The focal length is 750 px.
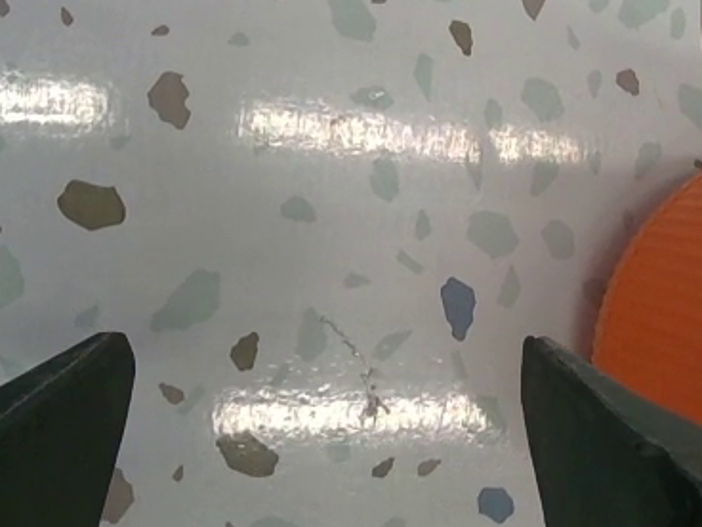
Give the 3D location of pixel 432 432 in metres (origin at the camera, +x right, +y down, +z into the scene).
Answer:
(0.028, 0.057, 0.257)

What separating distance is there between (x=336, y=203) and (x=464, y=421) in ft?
0.290

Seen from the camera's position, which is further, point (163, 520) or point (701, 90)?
point (701, 90)

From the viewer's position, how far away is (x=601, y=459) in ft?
0.333

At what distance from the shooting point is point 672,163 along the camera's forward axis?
10.77 inches

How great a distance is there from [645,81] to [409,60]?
93 mm

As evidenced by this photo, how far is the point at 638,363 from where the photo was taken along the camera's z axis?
0.730 ft

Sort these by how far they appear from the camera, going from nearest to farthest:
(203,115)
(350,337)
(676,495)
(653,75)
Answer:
(676,495) < (203,115) < (350,337) < (653,75)

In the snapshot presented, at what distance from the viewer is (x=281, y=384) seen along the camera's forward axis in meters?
0.240

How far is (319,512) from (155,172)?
12.2cm

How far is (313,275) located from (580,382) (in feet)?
0.444

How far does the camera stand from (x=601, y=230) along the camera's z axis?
26.8 centimetres

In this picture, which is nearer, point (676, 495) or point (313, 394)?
point (676, 495)

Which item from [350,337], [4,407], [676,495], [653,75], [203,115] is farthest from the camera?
[653,75]

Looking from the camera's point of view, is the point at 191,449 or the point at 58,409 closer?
the point at 58,409

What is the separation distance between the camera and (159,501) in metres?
0.233

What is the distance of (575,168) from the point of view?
0.262m

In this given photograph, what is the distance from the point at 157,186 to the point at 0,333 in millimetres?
61

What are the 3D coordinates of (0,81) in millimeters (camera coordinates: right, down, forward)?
(-99, -51, 208)

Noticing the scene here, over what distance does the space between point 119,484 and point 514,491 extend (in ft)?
0.444

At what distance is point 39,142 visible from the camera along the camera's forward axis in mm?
212

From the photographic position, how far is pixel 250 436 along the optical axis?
9.42 inches

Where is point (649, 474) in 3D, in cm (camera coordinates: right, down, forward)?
(3.4, 2.4, 8.5)
